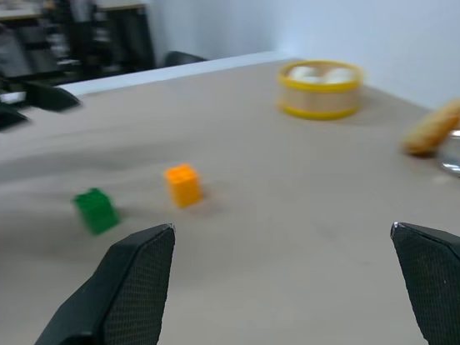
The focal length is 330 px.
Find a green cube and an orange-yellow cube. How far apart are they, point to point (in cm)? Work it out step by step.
Green cube: at (98, 212), depth ≈ 35.2 cm
Orange-yellow cube: at (182, 178), depth ≈ 38.0 cm
Difference across the image ≈ 9.2 cm
Depth difference = 38.0 - 35.2 = 2.8 cm
Straight-line distance = √(difference across the image² + depth difference²) = √(9.2² + 2.8²) = 9.6 cm
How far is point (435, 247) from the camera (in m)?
0.08
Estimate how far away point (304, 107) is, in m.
0.59
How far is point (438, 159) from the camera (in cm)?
44.5
